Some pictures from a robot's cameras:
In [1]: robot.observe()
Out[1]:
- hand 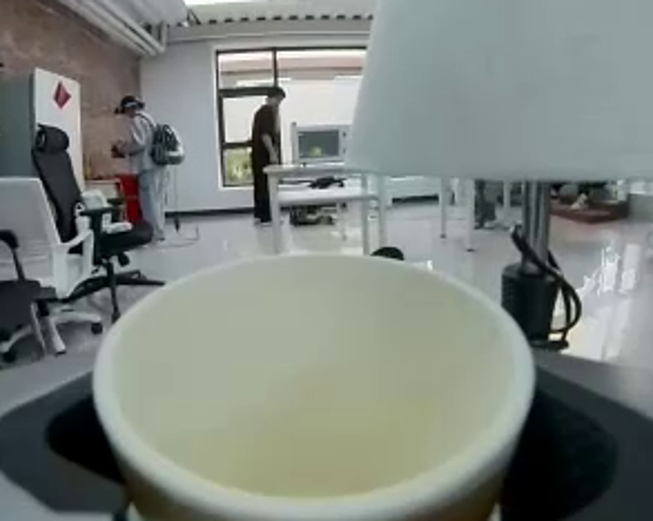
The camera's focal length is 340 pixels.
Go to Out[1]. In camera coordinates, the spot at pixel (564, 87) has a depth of 0.3 ft.
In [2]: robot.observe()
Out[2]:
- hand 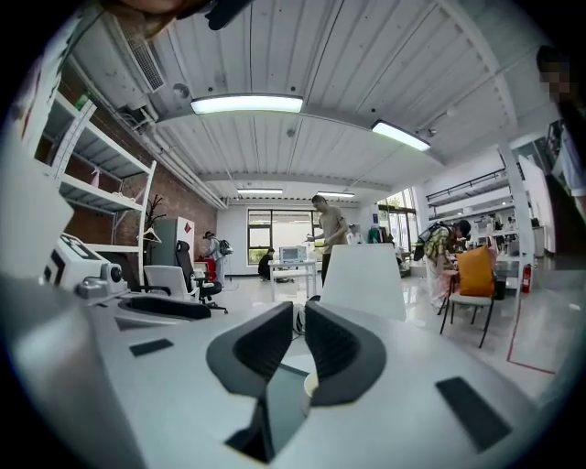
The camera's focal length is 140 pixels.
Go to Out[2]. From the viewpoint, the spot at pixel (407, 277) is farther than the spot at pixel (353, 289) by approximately 9.8 ft.
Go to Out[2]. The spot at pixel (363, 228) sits 16.5 ft from the camera.
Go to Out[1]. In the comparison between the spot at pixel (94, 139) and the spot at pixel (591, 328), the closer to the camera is the spot at pixel (591, 328).
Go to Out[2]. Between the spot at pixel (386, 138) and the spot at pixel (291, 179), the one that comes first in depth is the spot at pixel (386, 138).
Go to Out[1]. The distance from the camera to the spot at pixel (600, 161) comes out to 0.3 ft.
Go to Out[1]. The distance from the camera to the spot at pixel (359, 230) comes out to 12.2 ft.
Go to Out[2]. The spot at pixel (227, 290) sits 10.1 ft from the camera.
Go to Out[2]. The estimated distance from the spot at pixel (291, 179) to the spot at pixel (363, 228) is 11.0 ft.
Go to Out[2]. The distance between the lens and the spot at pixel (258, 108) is 3.9 ft.
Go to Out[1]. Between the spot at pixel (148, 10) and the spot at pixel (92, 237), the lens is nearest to the spot at pixel (92, 237).
